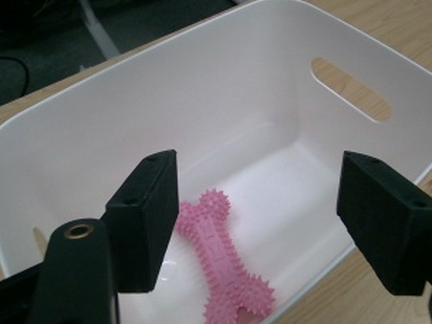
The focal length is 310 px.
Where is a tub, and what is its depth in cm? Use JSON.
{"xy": [226, 93], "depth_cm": 30.4}
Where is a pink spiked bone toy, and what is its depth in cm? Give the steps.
Position in the image: (223, 263)
Edge pixels: (204, 193), (240, 309)
Apparent size = √((240 − 204)² + (309 − 193)²) = 121 px
Real size ≈ 10.2 cm
Depth = focal length × real size ÷ apparent size = 310 × 10.2 ÷ 121 = 26.1 cm
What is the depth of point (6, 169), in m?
0.189
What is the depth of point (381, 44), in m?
0.217
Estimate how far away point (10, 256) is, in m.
0.146
